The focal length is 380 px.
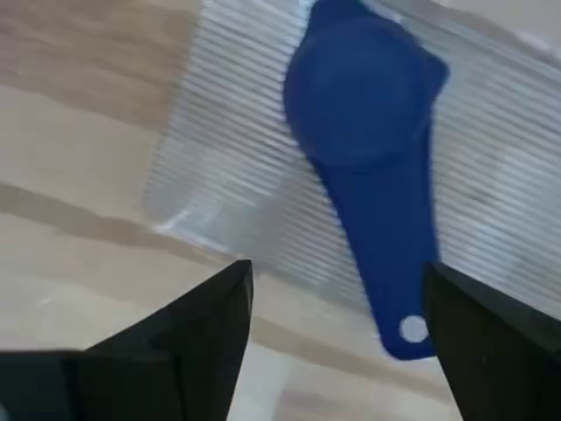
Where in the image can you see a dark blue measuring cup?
(364, 95)

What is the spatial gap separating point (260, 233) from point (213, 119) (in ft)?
0.17

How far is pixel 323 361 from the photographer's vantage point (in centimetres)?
18.2

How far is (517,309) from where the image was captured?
0.07 metres

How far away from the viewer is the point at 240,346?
91 millimetres

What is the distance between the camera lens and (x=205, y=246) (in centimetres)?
17.2

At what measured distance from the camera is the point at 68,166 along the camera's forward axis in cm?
17.1

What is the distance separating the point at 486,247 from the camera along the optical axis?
0.15m

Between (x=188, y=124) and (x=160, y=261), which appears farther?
(x=160, y=261)

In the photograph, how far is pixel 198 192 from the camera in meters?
0.16

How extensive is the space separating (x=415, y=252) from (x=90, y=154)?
14.1 centimetres

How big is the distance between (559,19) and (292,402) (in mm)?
197

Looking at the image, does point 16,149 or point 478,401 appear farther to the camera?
point 16,149

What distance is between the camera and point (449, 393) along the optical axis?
0.17 metres

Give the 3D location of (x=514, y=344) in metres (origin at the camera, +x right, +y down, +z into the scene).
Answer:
(0.041, 0.023, 0.064)

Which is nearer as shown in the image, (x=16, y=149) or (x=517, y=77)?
(x=517, y=77)

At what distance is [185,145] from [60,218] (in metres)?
0.07

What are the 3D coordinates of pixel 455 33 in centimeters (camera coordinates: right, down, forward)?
(6.0, -6.0, 12.6)
